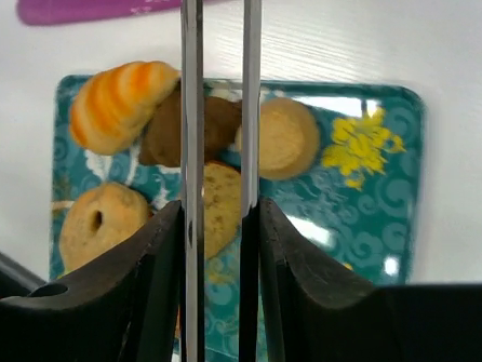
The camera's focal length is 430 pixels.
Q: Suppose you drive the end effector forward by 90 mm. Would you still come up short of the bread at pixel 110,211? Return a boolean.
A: true
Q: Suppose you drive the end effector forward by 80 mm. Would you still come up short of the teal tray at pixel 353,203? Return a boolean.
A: true
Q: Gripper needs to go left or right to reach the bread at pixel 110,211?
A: left
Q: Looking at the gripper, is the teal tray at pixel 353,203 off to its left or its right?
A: right
